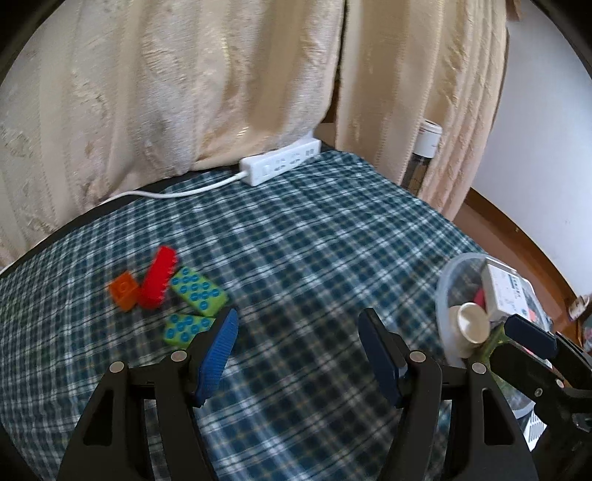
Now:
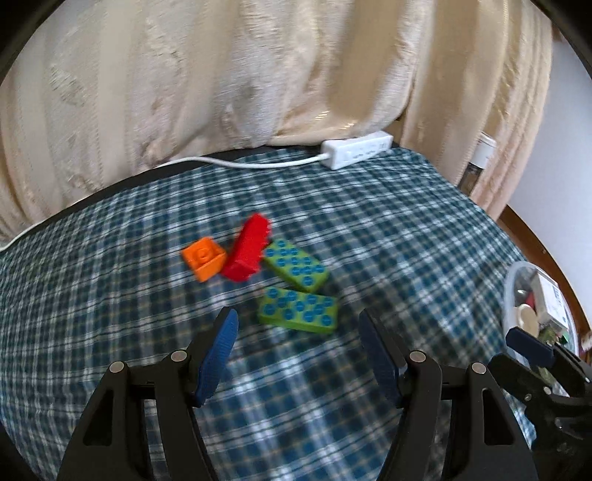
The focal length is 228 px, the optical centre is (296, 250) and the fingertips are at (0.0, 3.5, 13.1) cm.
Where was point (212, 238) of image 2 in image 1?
[134, 272]
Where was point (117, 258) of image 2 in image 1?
[68, 294]
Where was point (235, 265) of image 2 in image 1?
[143, 296]
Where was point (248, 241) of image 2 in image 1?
[154, 273]
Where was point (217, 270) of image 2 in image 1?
[135, 300]
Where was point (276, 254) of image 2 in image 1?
[179, 282]
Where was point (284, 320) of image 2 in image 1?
[181, 342]
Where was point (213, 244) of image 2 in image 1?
[130, 278]
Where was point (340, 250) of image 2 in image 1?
[244, 270]
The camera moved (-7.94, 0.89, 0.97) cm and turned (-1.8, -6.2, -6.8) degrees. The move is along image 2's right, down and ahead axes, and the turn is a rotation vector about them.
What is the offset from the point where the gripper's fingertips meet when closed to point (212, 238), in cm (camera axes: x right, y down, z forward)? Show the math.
Match in image 1: (134, 272)
Lens distortion: too large to triangulate
Depth: about 24.0 cm
Right of the camera: about -9.3 cm
Down from the camera: about -1.3 cm
From the fingertips = (right, down, depth) - fingertips = (-9.3, -1.3, 24.0) - (0.0, 3.5, 13.1) = (-9.3, -4.8, 10.9) cm
Between the fingers? no
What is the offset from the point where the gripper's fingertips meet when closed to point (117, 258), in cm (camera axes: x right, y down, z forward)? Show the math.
Match in image 1: (68, 294)
Lens distortion: too large to triangulate
Depth: about 21.0 cm
Right of the camera: about -21.5 cm
Down from the camera: about 0.9 cm
From the fingertips = (right, down, depth) - fingertips = (-21.5, 0.9, 21.0) - (0.0, 3.5, 13.1) = (-21.5, -2.6, 7.9) cm
Between the fingers? no
